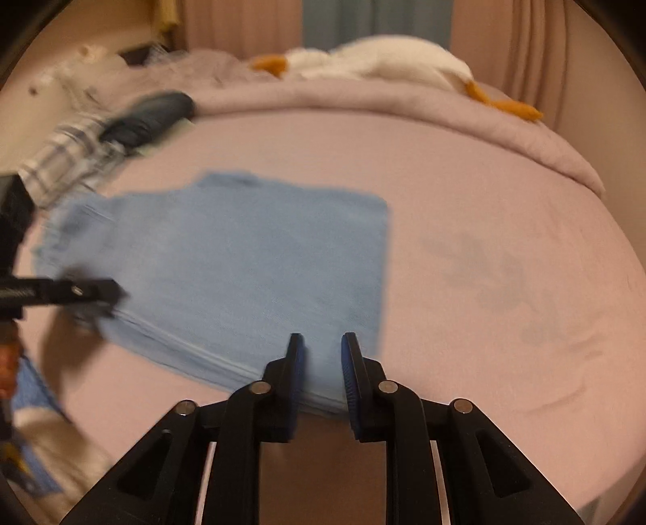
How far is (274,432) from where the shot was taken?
6.5cm

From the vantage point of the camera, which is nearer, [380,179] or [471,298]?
[471,298]

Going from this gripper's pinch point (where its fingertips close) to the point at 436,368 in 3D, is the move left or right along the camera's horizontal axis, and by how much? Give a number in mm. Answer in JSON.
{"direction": "right", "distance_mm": 69}

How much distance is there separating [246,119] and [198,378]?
566mm

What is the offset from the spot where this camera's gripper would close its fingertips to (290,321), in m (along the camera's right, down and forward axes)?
(-0.023, -0.007, 0.033)

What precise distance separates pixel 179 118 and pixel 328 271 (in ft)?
2.020

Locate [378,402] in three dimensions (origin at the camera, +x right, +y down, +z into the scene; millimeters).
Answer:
(19, 43, 75)

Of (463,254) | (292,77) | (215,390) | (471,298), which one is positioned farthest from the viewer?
(292,77)

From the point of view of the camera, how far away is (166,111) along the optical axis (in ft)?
1.367

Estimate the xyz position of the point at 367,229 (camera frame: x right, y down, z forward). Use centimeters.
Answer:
(3.9, -4.1, 21.4)

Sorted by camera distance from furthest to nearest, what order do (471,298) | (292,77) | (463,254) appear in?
(292,77) → (463,254) → (471,298)

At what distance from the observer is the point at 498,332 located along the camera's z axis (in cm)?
14.8

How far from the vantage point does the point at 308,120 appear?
0.443 meters

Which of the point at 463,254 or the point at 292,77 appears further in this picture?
the point at 292,77

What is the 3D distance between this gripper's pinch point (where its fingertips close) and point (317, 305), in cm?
4.4

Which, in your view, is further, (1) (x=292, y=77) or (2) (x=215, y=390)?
(1) (x=292, y=77)

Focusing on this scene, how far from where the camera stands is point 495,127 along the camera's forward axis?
41.6cm

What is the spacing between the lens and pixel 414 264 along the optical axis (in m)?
0.190

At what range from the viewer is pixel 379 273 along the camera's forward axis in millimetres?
184

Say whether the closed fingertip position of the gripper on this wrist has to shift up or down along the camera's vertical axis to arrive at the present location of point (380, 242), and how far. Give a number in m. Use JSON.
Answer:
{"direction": "up", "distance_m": 0.065}

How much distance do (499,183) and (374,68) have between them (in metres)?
0.541

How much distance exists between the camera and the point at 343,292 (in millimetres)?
174

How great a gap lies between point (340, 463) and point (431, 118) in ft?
2.099

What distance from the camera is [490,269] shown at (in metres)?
0.186

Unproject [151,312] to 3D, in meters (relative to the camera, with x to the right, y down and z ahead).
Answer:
(-0.133, 0.027, 0.158)

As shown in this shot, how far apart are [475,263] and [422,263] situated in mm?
55

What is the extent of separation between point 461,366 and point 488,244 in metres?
0.136
